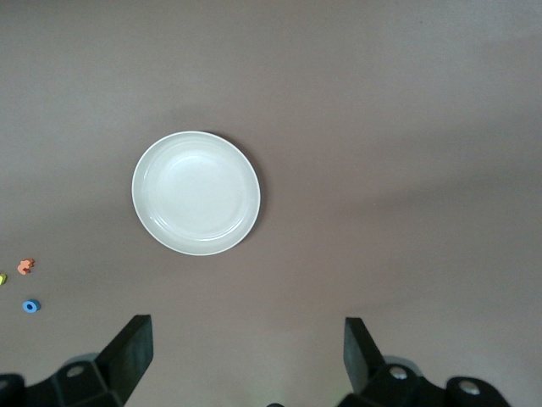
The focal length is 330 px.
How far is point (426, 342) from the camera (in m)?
0.597
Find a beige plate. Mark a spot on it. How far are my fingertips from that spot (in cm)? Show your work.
Where the fingertips would meet: at (251, 324), depth ≈ 16.4 cm
Beige plate: at (196, 192), depth ≈ 52.2 cm
Forward = object depth - fingertip depth = 52.2 - 16.4 = 35.8 cm
Right of the fingertips ≈ -11.2 cm
Down from the fingertips ≈ -7.9 cm
Distance = √(forward² + right² + down²) = √(35.8² + (-11.2)² + (-7.9)²) = 38.3 cm
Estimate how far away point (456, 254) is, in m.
0.544
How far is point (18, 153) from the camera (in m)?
0.519
